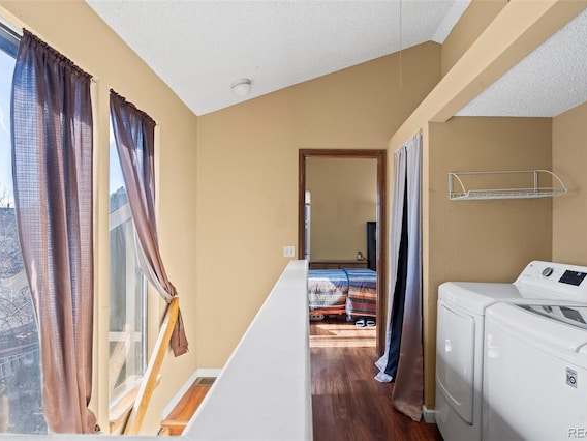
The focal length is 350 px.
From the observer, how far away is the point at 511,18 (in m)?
1.33

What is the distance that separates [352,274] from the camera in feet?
17.0

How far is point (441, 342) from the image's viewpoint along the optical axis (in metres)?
2.18

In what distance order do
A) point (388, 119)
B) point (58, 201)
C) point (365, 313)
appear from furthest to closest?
point (365, 313) → point (388, 119) → point (58, 201)

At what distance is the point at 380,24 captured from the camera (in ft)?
9.01

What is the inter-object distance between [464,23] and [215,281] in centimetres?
322

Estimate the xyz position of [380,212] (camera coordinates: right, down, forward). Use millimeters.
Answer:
(903, -80, 3548)

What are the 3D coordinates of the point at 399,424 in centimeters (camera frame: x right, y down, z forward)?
(73, 141, 237)

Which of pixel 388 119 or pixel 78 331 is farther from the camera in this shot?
pixel 388 119

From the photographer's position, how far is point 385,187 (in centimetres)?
353

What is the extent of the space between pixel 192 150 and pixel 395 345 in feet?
8.61

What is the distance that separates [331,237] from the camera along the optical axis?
6925 millimetres

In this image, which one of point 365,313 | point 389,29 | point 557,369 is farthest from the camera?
point 365,313

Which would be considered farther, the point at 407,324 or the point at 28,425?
the point at 407,324

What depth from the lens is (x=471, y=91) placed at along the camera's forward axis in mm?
1806

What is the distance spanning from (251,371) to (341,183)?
6585mm

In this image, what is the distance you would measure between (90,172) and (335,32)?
80.2 inches

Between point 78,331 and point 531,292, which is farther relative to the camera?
point 531,292

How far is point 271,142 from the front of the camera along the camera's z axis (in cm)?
352

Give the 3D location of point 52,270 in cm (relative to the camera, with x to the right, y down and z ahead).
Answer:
(-100, 21, 147)

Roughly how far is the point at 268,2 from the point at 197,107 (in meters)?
1.47

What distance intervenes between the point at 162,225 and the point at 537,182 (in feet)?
8.99

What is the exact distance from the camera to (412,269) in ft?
8.31
